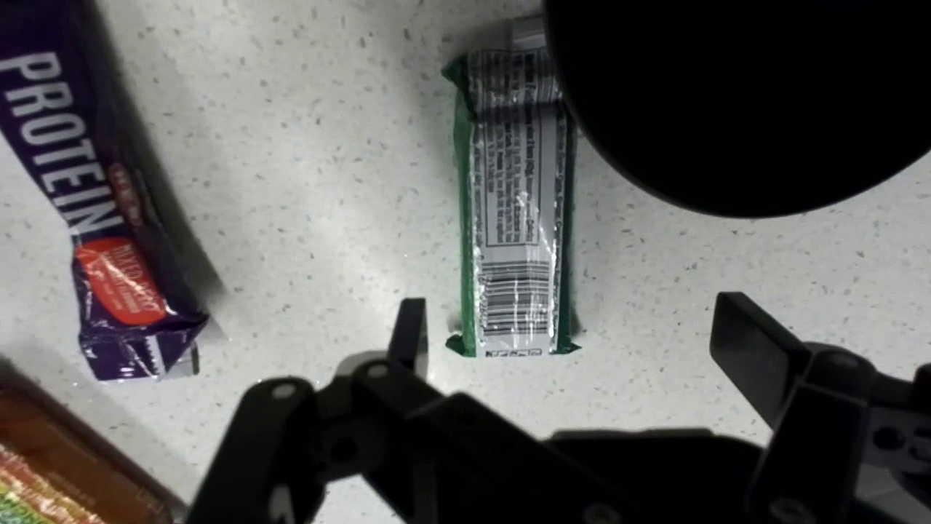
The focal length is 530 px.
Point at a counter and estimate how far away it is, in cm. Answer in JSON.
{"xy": [328, 146], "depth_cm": 19.8}
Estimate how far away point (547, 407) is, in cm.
25.0
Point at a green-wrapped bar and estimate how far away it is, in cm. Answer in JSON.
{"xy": [516, 217], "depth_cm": 18.8}
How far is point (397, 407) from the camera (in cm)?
9.9
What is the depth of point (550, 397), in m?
0.25
